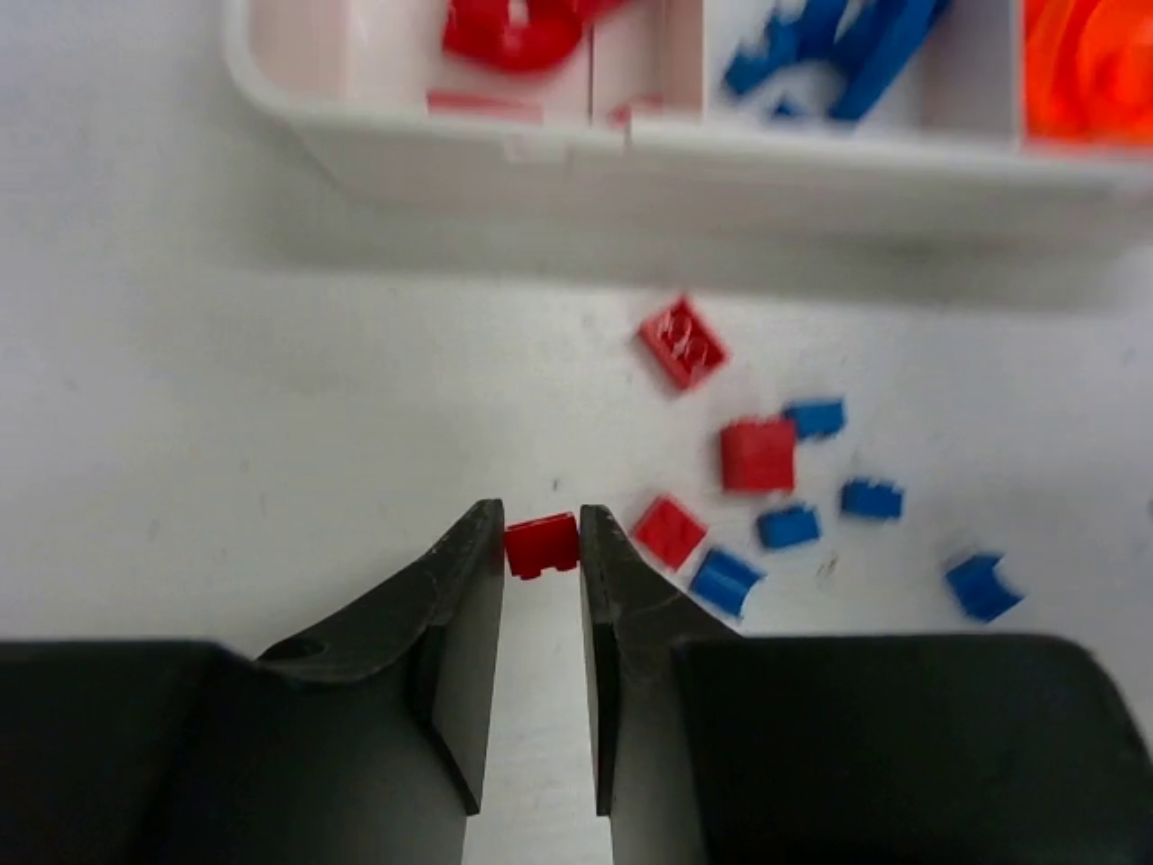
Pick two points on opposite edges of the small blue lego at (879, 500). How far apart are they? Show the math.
Physical span ≈ 1.8 cm
Edge pixels: (841, 497), (902, 502)
Span in the image = √((902 − 841)² + (502 − 497)²) = 61 px
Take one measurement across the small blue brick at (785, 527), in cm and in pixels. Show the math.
Physical span ≈ 1.9 cm
Edge pixels: (759, 534), (818, 519)
Span in the image = √((818 − 759)² + (534 − 519)²) = 61 px
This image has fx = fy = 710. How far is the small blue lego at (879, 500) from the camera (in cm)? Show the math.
Distance from the camera = focal length × physical span / span in the image = 710 × 1.8 / 61 = 21.0 cm
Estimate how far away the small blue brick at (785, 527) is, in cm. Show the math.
Distance from the camera = focal length × physical span / span in the image = 710 × 1.9 / 61 = 22.1 cm
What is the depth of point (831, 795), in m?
0.030
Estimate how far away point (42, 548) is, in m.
0.185
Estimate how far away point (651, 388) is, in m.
0.210
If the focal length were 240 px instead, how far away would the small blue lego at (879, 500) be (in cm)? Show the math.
Distance from the camera = focal length × physical span / span in the image = 240 × 1.8 / 61 = 7.1 cm
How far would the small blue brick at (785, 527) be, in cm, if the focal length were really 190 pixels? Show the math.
Distance from the camera = focal length × physical span / span in the image = 190 × 1.9 / 61 = 5.9 cm
